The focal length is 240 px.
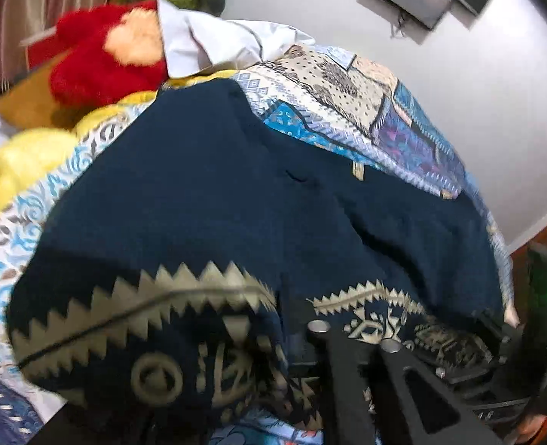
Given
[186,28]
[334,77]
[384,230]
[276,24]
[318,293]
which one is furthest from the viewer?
[276,24]

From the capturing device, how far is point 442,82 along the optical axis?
0.821m

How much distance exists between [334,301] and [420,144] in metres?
0.545

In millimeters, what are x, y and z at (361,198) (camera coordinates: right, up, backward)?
(88, 23, -222)

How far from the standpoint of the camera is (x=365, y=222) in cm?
20.0

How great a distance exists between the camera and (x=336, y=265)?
0.501 feet

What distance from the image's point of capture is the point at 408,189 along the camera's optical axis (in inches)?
10.10

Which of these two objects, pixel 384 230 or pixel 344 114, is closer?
pixel 384 230

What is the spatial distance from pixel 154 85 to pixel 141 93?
8.6cm

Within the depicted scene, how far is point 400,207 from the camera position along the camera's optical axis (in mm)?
231

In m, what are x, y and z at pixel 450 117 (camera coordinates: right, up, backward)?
(1.014, 0.595, -0.950)

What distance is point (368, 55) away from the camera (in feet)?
2.903

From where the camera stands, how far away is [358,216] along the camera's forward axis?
0.203 meters

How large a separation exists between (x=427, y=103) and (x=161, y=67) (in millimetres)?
1295

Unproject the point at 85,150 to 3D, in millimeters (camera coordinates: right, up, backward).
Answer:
(-115, 44, -104)

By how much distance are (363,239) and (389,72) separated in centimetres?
60.8

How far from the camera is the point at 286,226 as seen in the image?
0.534 ft

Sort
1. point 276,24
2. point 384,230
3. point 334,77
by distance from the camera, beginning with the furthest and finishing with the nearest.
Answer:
point 276,24
point 334,77
point 384,230

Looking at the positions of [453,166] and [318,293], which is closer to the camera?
[318,293]

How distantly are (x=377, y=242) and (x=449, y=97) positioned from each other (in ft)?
4.276

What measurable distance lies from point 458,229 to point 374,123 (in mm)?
284

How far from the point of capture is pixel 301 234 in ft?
0.536

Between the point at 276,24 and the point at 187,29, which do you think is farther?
the point at 276,24
